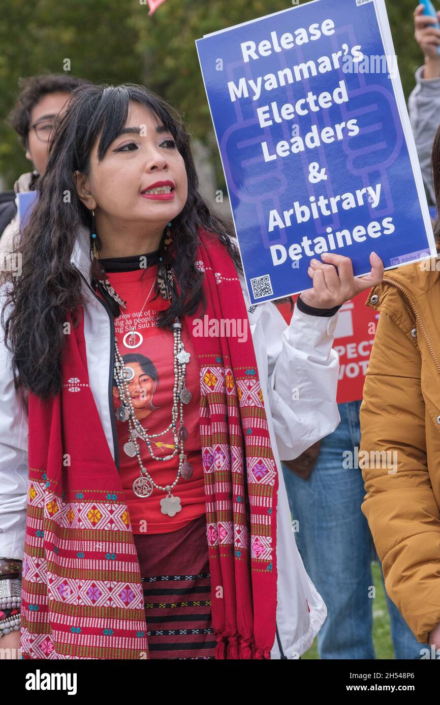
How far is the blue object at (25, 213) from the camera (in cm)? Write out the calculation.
Opposite edges: (19, 192), (22, 230)
True span ≈ 15.2 cm
Apparent span = sqrt((22 - 19)^2 + (230 - 192)^2) = 38 px
Focal length ≈ 940 px
Depth = focal length * true span / apparent span = 940 * 15.2 / 38 = 376.0 cm
